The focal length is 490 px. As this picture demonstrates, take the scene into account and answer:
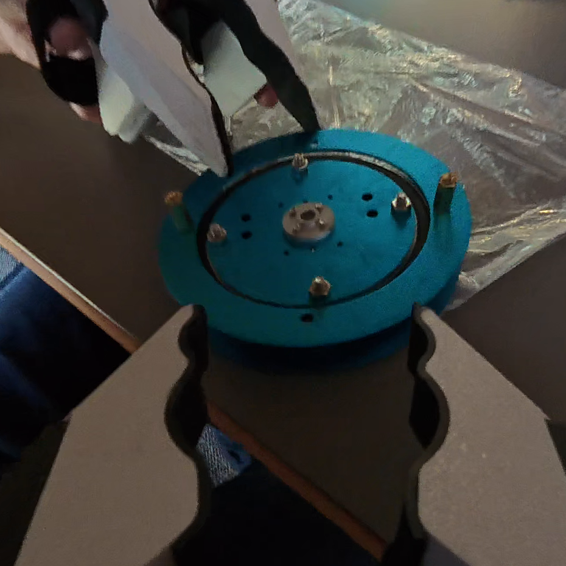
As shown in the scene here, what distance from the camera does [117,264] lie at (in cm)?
23.7

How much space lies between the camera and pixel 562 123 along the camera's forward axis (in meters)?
0.252

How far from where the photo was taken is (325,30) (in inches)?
14.28

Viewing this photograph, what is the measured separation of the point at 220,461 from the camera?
95.4cm

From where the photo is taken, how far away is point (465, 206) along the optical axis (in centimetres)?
18.9

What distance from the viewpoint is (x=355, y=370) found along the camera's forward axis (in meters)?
0.176
